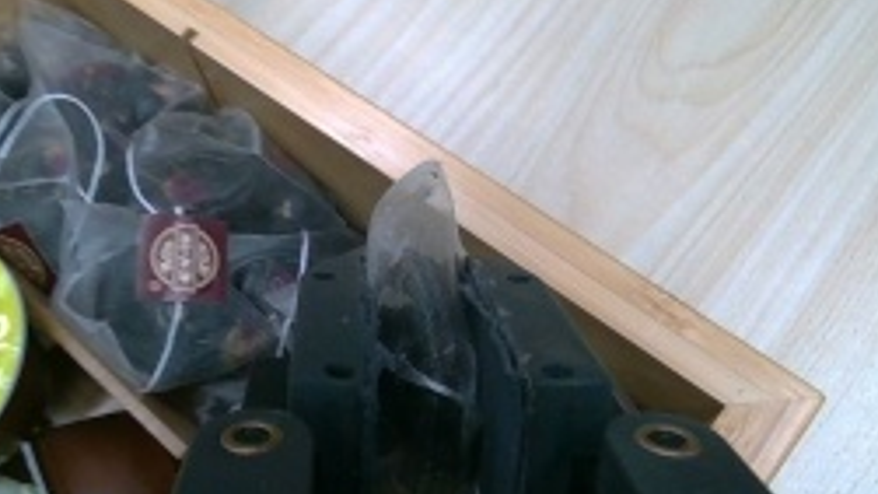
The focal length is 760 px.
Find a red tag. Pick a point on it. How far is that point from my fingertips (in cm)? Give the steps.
Where the fingertips would meet: pixel (414, 334), depth: about 11.4 cm
Red tag: pixel (183, 239), depth: about 17.4 cm
Ahead = object depth - fingertip depth = 17.4 - 11.4 = 6.0 cm
Right of the fingertips: about -4.8 cm
Down from the fingertips: about -1.8 cm
Straight-line distance = sqrt(ahead^2 + right^2 + down^2) = sqrt(6.0^2 + (-4.8)^2 + (-1.8)^2) = 7.9 cm
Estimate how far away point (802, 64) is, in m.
0.237
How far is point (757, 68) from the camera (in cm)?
23.9
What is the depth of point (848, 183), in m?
0.220
